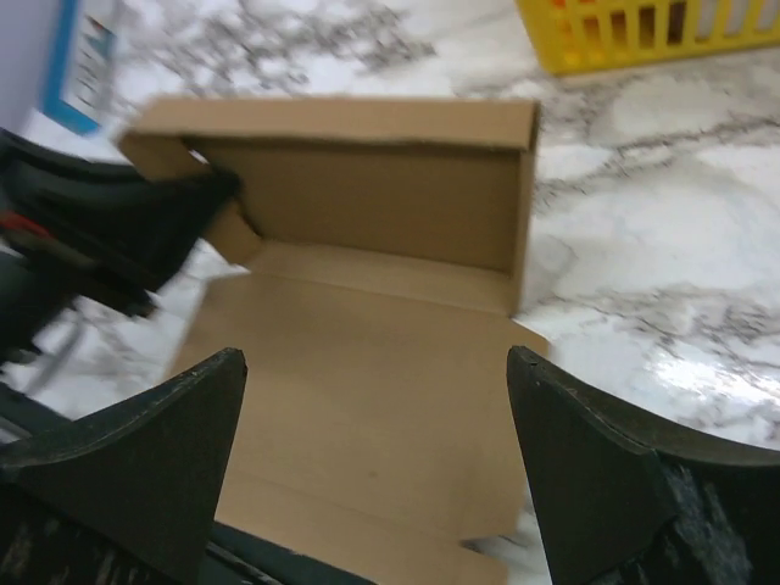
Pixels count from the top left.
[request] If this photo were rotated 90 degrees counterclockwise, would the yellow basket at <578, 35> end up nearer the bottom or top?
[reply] top
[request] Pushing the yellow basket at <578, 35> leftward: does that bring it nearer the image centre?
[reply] yes
